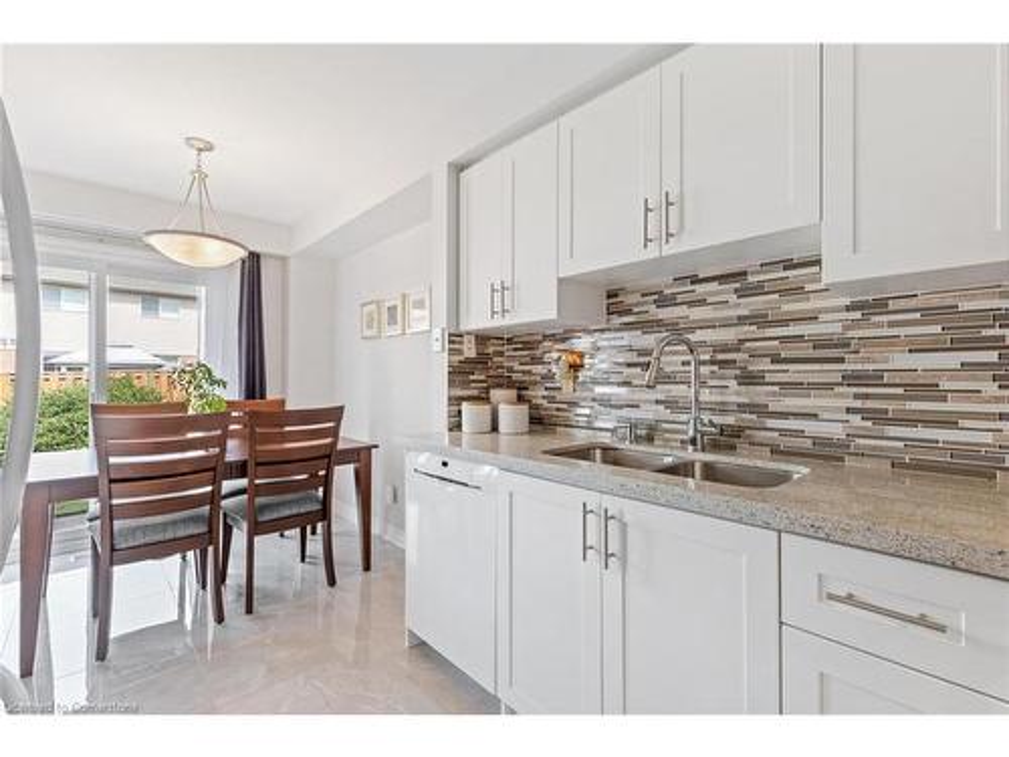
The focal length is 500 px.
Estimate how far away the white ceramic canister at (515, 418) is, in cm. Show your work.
Edges: (513, 402), (513, 435)
Physical size ≈ 14.5 cm
Apparent size = 435 - 402 = 33 px
Distance from the camera = focal length · physical size / apparent size = 500 · 14.5 / 33 = 219.7 cm
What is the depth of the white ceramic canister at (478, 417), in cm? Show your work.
Edges: (475, 400), (475, 434)
Physical size ≈ 14.8 cm
Apparent size = 434 - 400 = 34 px
Distance from the camera = focal length · physical size / apparent size = 500 · 14.8 / 34 = 217.6 cm
